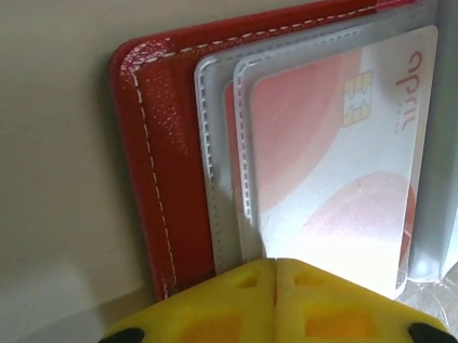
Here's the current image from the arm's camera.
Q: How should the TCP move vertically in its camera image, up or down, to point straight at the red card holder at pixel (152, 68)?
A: up
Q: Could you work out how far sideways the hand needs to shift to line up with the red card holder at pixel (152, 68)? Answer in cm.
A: left by 1.9
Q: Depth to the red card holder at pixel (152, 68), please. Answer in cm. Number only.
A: 6.4
